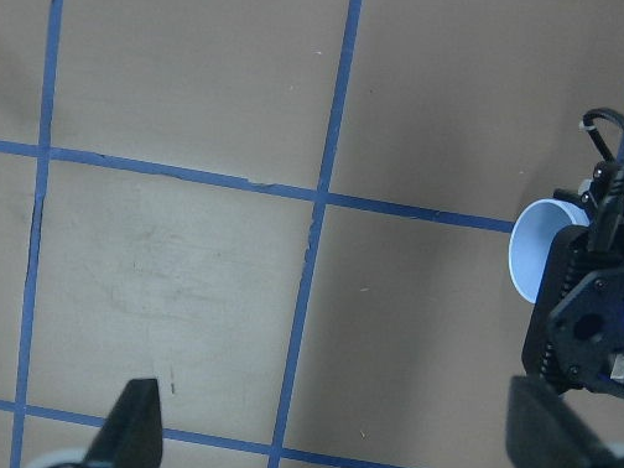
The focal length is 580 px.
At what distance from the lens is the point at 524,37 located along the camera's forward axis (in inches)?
18.63

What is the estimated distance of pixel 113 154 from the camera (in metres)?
0.483

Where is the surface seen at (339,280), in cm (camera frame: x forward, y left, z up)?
(50.0, -2.4, -4.0)

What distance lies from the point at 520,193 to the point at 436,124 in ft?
0.301

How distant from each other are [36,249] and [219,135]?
0.618 ft

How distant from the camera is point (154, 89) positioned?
476 mm

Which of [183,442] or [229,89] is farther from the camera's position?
[183,442]

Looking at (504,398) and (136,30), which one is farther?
(504,398)

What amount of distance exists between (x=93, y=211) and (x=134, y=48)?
0.456ft

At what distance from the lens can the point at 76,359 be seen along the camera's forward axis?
0.508 meters

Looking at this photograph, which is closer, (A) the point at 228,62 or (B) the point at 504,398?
(A) the point at 228,62

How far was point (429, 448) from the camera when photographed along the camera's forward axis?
522mm

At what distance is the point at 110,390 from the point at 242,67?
30.6cm

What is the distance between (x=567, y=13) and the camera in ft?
1.544

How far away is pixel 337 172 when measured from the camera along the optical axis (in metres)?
0.487

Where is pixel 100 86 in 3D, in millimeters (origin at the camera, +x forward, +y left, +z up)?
(475, 174, 122)

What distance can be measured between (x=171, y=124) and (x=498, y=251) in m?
0.295

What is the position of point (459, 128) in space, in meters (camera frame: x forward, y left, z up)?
(0.483, -0.121, 0.087)

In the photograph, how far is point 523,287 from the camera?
439mm

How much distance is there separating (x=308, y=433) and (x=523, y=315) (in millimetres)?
216

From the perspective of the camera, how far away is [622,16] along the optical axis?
0.471m
